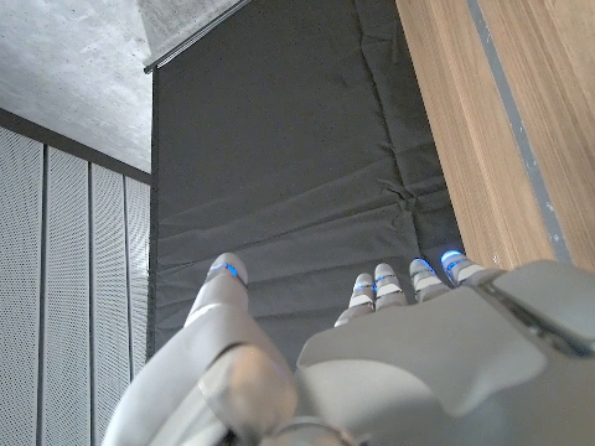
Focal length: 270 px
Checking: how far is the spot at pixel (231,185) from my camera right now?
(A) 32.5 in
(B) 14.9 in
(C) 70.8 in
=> A
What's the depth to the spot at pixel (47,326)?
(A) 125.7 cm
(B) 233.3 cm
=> A
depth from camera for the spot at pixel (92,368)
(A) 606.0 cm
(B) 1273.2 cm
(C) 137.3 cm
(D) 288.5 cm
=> C
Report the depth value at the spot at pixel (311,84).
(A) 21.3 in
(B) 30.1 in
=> B
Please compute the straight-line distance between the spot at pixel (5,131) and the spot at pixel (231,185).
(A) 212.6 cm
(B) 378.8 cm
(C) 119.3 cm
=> C
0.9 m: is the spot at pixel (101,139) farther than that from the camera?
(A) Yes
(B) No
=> A
